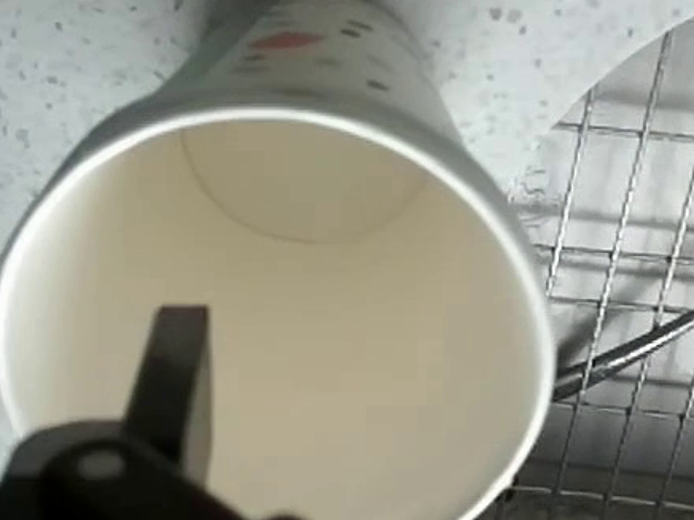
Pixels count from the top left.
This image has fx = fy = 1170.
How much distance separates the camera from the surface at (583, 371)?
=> 587 mm
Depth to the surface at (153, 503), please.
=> 108 mm
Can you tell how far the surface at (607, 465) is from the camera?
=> 618 mm
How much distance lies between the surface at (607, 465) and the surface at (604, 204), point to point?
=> 151 mm
